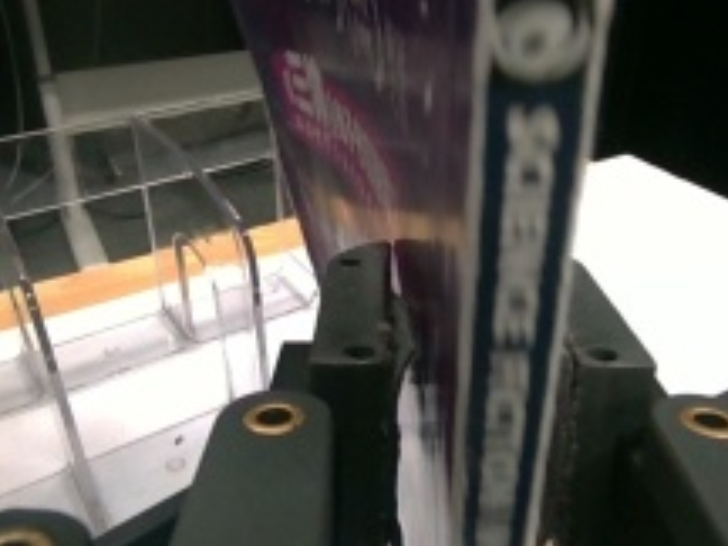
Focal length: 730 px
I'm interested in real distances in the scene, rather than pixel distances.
1. Measure point [719, 507] to point [129, 166], straight line. No need to be exact.
359 mm
2. Distance to point [109, 456] exceeds distance to point [345, 402] by how much? No need to be exact.
259 mm
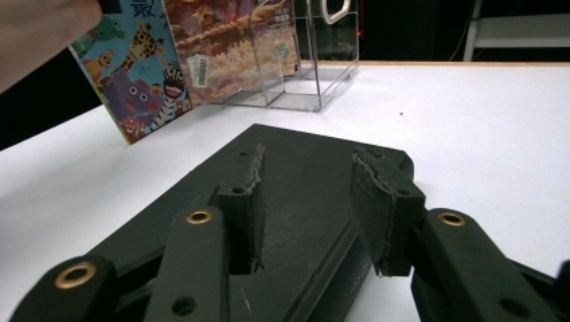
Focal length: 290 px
3. Measure point [28, 65] to point [152, 235], straight line. No need to be exact.
218 mm
4. Distance to point [28, 65] exceeds distance to point [104, 271] by how much? No need to be exact.
209 mm
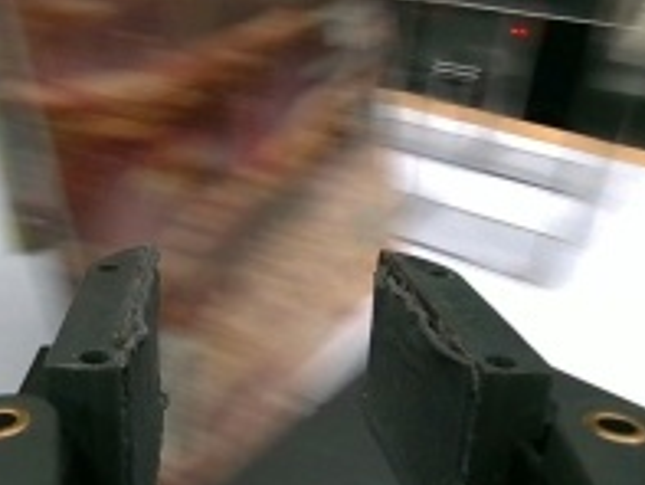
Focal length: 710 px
5. Measure point [80, 427] to point [80, 463], straight line. No need to be exact.
4 mm
6. Distance to point [499, 240] exceeds distance to point [80, 427] by how much? No need to be exact.
309 mm
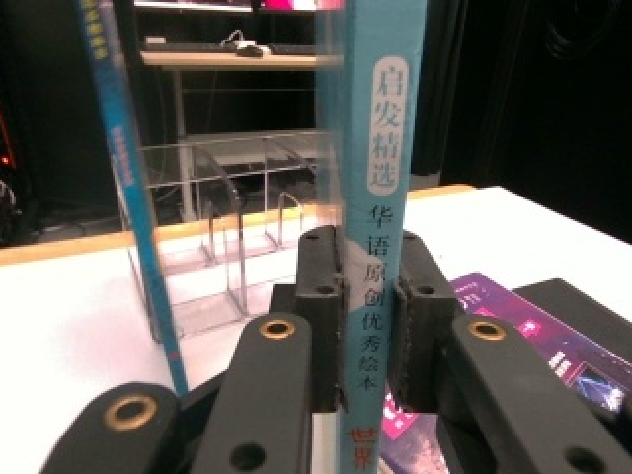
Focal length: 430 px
7. Measure point [174, 137] to point [176, 119], straight line. No need to be exact.
86 mm
8. Distance to point [176, 119] exceeds distance to point [366, 194] by how much? No need to be exact.
1692 mm
